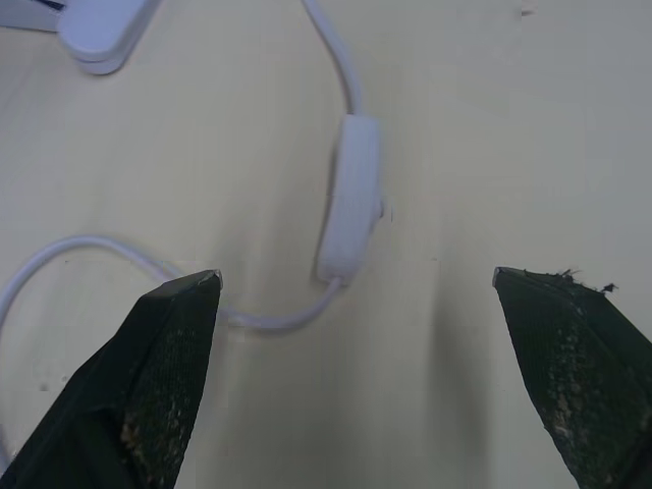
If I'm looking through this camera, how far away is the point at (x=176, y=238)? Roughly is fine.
about 16 cm
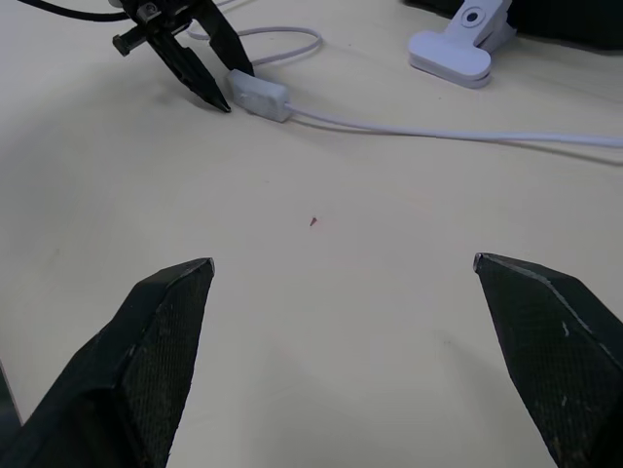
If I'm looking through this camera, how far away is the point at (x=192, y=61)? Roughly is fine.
about 30 cm
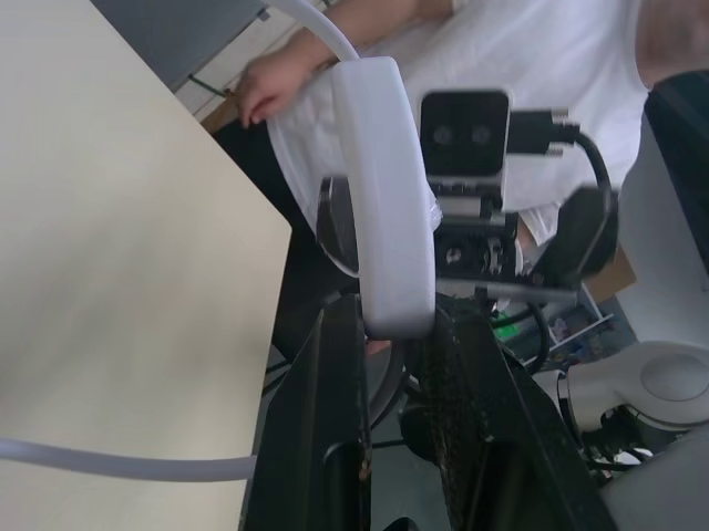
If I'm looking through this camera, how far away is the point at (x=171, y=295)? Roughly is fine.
about 35 cm
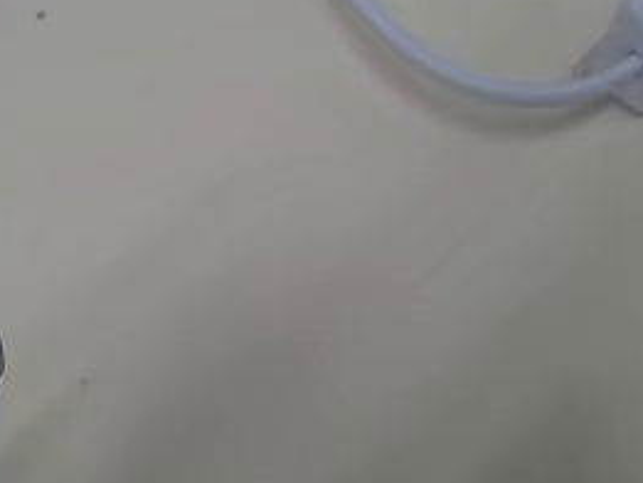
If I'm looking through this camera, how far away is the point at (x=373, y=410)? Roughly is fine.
about 15 cm
